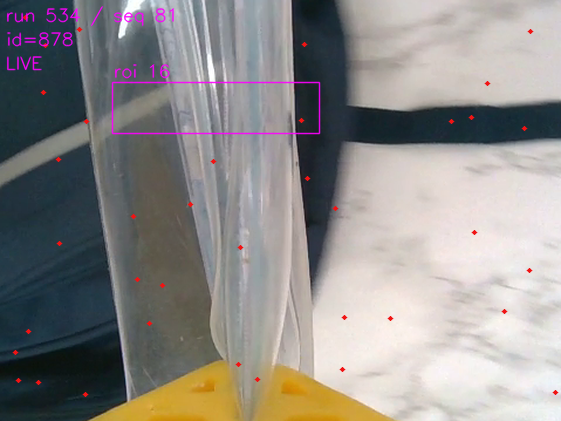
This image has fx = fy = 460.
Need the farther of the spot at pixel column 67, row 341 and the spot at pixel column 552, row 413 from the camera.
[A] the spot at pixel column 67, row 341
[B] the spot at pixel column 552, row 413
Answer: B
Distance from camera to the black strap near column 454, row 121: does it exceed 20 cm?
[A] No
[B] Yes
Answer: B
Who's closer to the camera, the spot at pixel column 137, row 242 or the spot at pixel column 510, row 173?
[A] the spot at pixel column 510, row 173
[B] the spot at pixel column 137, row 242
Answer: B
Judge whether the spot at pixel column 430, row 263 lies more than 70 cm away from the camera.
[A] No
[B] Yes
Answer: A
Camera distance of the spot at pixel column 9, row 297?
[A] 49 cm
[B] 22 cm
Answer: B
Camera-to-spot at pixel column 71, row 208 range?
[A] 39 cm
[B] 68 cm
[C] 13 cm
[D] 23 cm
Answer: D
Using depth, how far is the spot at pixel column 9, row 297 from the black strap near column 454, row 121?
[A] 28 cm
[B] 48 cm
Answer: A
